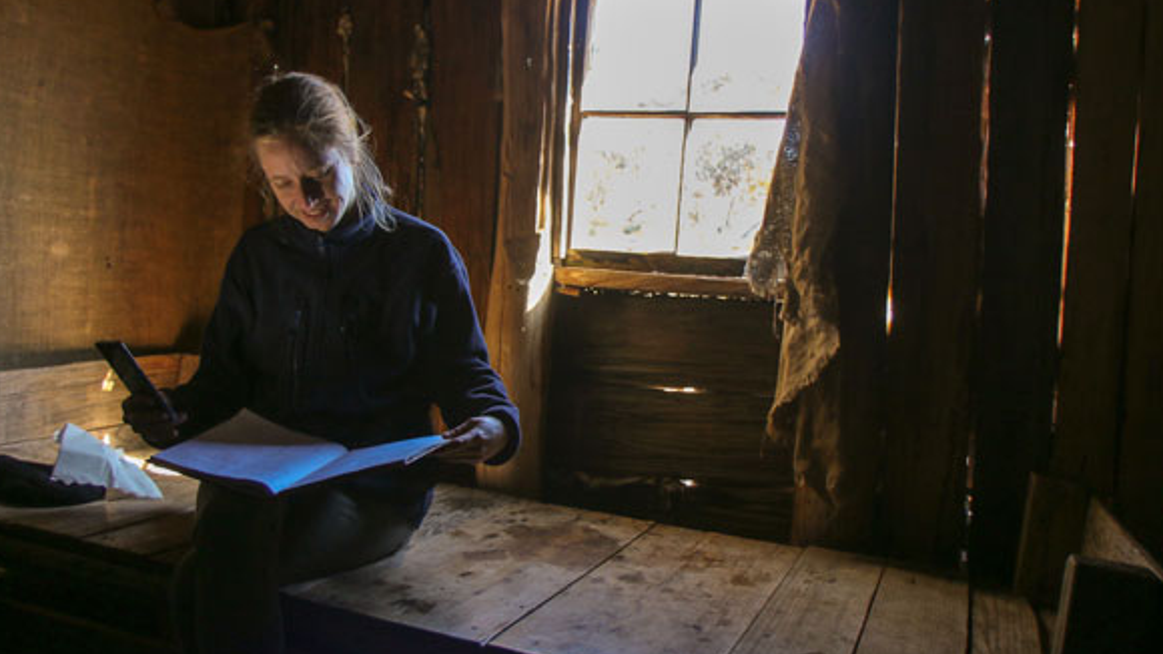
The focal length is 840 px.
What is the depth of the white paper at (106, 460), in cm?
257.2
